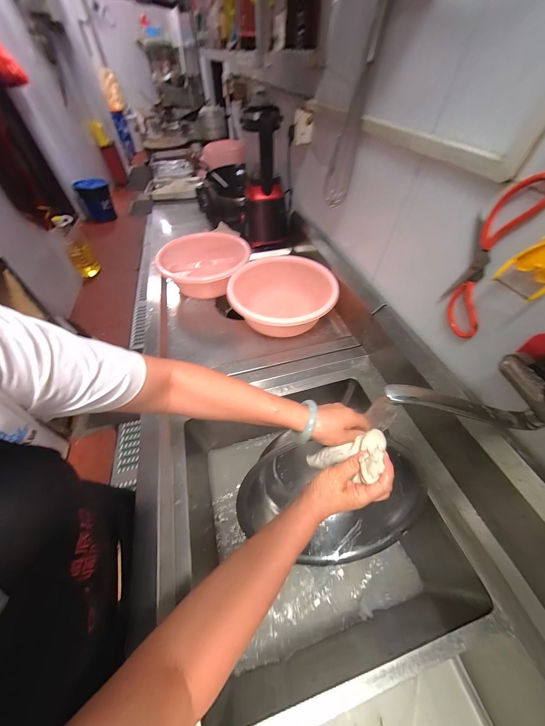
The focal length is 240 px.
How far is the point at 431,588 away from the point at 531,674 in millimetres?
184

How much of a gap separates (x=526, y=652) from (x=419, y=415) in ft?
1.304

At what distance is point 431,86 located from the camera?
1.409ft

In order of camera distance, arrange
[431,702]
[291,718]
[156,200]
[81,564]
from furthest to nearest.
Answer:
[156,200] > [431,702] > [291,718] > [81,564]

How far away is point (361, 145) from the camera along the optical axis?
607mm

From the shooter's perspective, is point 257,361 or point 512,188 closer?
point 512,188

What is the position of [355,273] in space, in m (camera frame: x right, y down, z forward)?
(0.248, -0.267, 0.704)

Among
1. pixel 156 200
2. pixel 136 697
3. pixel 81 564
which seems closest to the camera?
pixel 136 697

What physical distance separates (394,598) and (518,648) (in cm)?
21.9

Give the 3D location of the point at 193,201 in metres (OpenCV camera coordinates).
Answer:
(-0.481, -0.983, 1.435)

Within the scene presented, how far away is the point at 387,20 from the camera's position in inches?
19.36

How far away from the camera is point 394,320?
1.899ft

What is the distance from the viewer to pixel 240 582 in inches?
11.12

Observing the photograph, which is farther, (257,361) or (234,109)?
(234,109)

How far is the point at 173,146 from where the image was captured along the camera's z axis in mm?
1888

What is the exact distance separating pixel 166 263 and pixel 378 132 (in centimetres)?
86.4

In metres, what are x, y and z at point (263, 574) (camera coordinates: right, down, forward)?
(-0.011, 0.255, 0.284)

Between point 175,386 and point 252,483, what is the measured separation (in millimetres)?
245

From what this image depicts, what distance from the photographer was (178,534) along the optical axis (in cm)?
48.0

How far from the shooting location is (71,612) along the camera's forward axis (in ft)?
0.739

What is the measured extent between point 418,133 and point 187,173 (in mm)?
1716

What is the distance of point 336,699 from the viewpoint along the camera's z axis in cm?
34.1

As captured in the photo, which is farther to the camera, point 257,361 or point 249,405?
point 257,361
